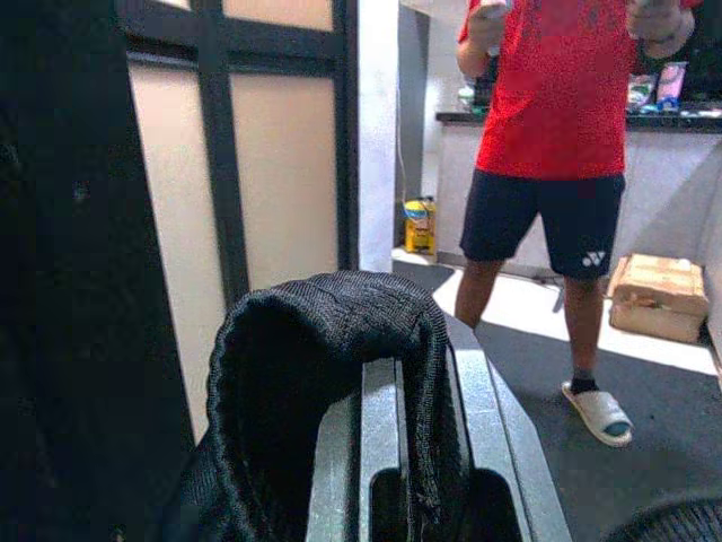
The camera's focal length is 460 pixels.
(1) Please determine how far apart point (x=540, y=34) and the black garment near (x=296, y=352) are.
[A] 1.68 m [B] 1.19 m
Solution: [B] 1.19 m
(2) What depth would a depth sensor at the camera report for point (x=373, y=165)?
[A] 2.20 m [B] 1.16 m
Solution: [B] 1.16 m
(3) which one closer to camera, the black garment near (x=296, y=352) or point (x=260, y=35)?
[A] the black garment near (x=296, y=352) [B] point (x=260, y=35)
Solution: [A] the black garment near (x=296, y=352)
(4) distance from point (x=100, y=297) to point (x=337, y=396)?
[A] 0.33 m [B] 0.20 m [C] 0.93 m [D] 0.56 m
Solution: [A] 0.33 m
